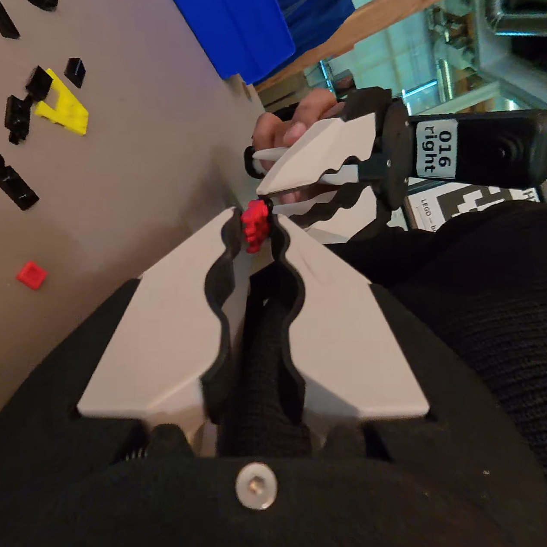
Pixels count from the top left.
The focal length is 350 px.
The distance between the lens and the spot at x=180, y=377 is 7.1cm.
Going straight from the spot at x=38, y=79 to the spot at x=226, y=14 covers 30.4cm.
Comparing the spot at x=318, y=235 and the spot at x=388, y=242, the smaller distance from the camera belongs to the spot at x=318, y=235.
The distance from the camera to the spot at x=440, y=133 is 23.5cm.
From the camera's viewpoint, the farther of the spot at x=226, y=14 and the spot at x=38, y=79 is the spot at x=226, y=14.
distance from the spot at x=388, y=242 to the spot at x=440, y=133 is roughly 17.0cm
The estimated distance from the spot at x=318, y=235 to the spot at x=515, y=353 is 14.3cm.
The spot at x=515, y=353 has a depth from the camera of 21.5cm.
